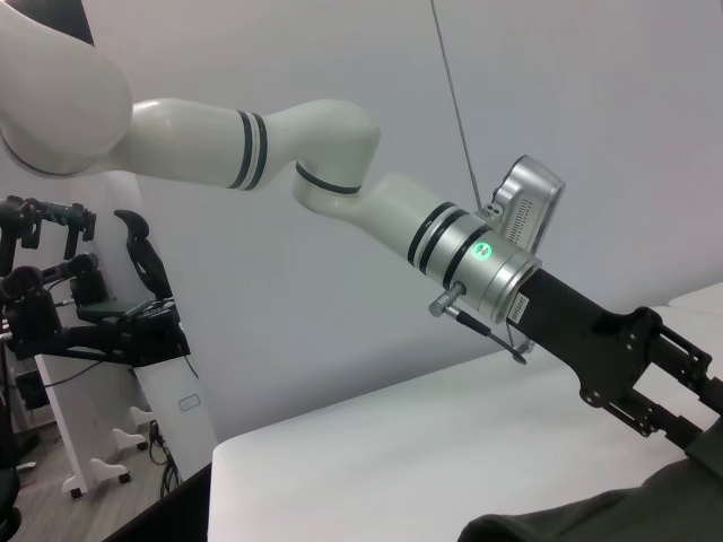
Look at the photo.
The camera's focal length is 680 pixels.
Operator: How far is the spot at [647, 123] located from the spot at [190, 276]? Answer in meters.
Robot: 0.638 m.
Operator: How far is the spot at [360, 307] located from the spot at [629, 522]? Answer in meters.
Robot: 0.511 m.
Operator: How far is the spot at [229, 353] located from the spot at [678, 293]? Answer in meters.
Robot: 0.614 m.
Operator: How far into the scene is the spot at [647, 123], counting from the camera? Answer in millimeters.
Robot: 933 mm.
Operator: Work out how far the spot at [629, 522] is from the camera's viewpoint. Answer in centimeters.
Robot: 41.7 cm.
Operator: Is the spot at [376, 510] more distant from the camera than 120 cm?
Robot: Nope.
